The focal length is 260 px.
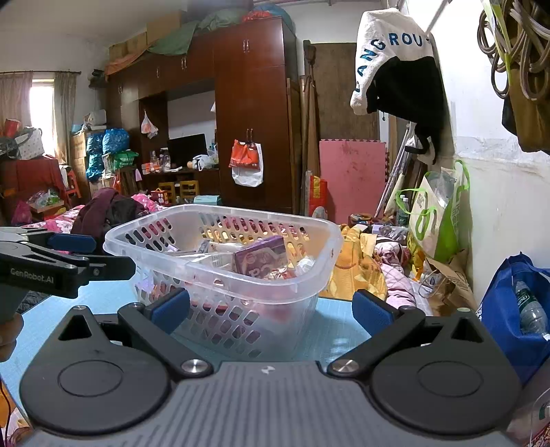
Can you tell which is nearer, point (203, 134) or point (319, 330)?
point (319, 330)

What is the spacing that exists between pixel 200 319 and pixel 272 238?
5.22 inches

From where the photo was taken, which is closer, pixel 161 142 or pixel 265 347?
pixel 265 347

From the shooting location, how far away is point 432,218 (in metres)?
0.762

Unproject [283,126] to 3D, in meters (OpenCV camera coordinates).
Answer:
(0.096, -0.978, 2.256)

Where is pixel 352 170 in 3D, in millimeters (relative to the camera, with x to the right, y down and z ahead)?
(834, -633, 2559)

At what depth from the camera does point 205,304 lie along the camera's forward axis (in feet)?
0.797

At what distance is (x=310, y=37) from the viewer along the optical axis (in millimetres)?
2301

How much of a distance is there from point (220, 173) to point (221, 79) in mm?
1006

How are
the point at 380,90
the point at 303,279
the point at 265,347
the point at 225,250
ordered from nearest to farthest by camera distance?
1. the point at 303,279
2. the point at 265,347
3. the point at 225,250
4. the point at 380,90

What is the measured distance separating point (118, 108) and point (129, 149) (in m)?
0.689

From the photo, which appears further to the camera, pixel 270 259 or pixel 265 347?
pixel 270 259

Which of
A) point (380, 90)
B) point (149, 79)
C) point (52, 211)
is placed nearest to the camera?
point (380, 90)

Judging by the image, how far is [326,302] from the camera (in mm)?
370

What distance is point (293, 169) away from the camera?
2.418 metres

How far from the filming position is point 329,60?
2331 millimetres

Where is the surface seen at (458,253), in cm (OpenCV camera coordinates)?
(68.1, 8.5, 76.4)

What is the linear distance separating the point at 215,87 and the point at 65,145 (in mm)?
2328

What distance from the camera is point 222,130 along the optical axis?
8.033 feet

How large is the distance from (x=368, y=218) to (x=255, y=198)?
123.7 centimetres

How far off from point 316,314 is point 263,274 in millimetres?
103

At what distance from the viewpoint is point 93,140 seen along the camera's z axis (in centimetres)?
258.8

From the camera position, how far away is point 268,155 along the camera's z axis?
238.8cm
